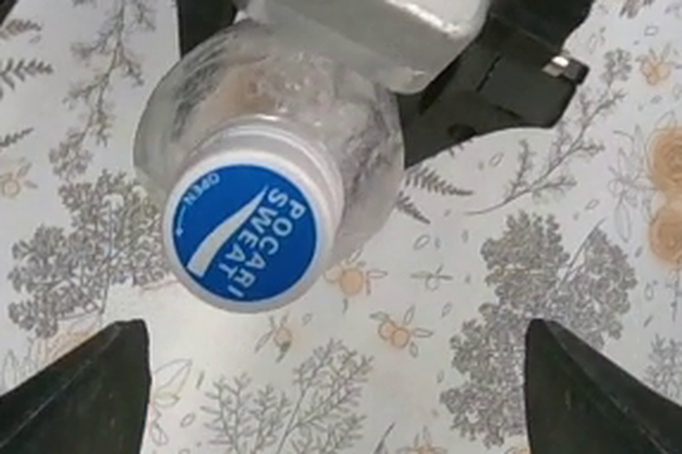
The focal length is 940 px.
Could you tell me the width of the bottle cap seen at (255, 203)?
[A] 15 mm
[B] 101 mm
[C] 53 mm
[D] 28 mm
D
Depth reading at the bottle cap seen at (255, 203)?
[A] 287 mm
[B] 153 mm
B
